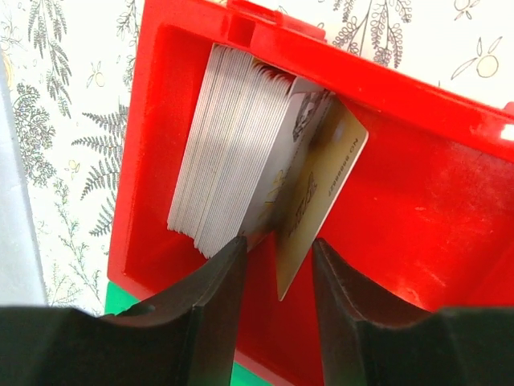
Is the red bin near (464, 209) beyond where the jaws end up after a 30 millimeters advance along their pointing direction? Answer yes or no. No.
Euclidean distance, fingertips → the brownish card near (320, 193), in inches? 1.1 inches.
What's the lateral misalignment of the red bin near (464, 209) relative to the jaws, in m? Right by 0.086 meters.
